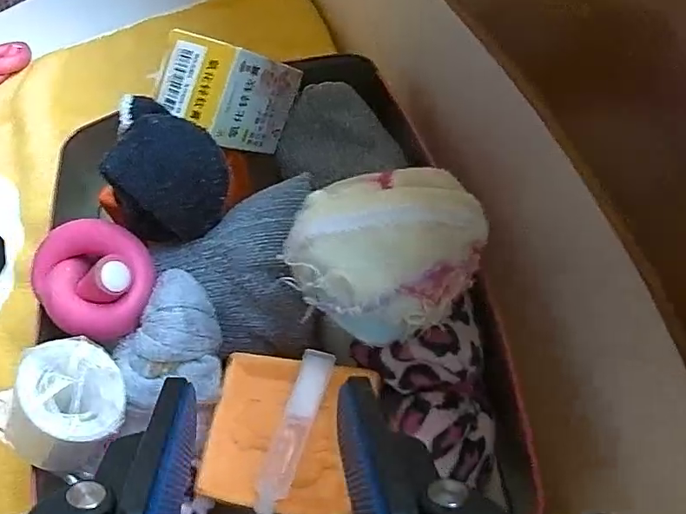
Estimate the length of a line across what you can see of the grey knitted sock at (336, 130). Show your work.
Actual size ≈ 4.9 cm
Edge pixels: (278, 146), (378, 120)
Size in the image = √((378 - 278)² + (146 - 120)²) = 103 px
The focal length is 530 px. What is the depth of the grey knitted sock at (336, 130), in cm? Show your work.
Depth = focal length × actual size / size in the image = 530 × 4.9 / 103 = 25.2 cm
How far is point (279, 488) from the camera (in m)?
0.155
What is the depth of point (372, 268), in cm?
14.9
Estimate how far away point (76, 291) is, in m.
0.187
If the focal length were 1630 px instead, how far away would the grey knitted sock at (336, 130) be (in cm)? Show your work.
Depth = focal length × actual size / size in the image = 1630 × 4.9 / 103 = 77.5 cm
